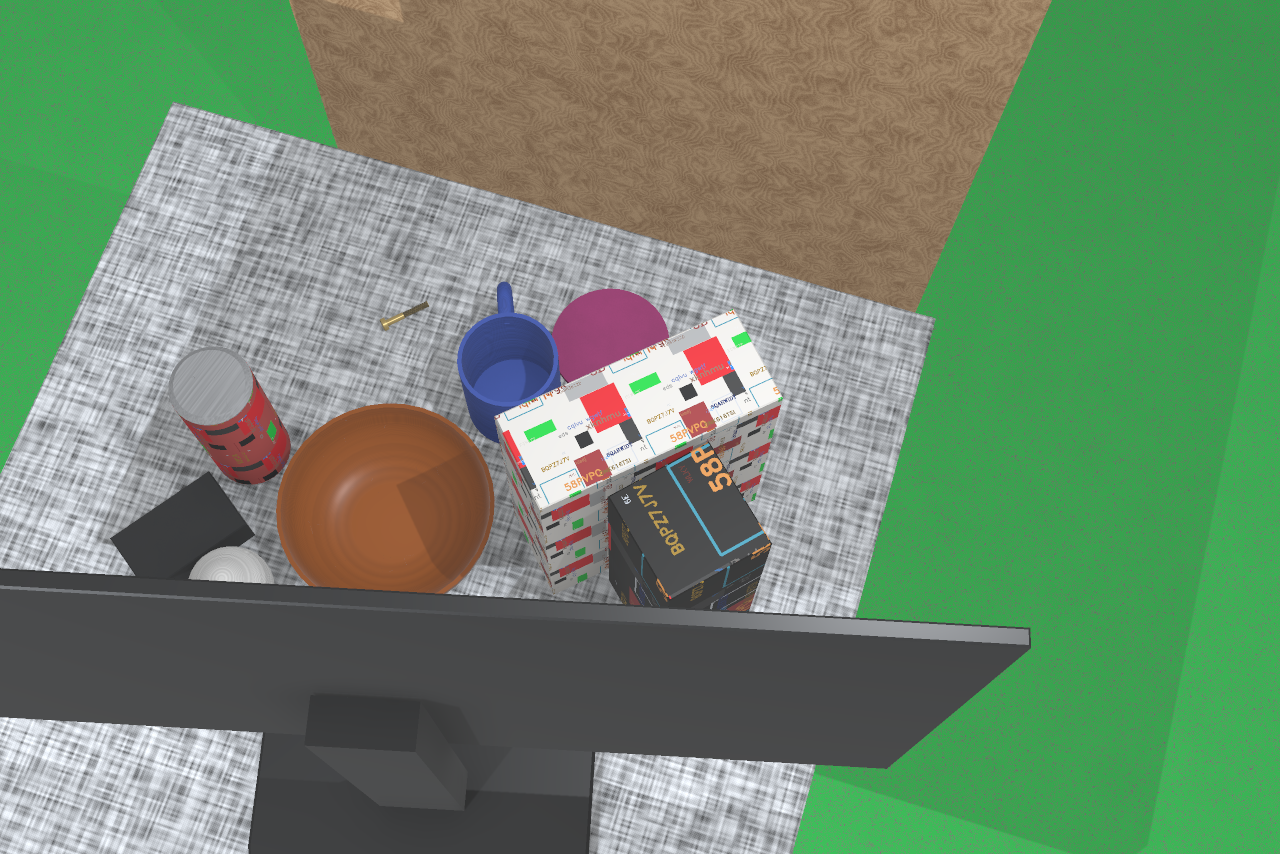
From the lens, the mug located at (505, 363) is about 1161 millimetres away.
Relative to the camera, the box located at (685, 538) sits at a depth of 916 millimetres.
Judging by eye, the bolt located at (402, 315) is 1169 millimetres from the camera.
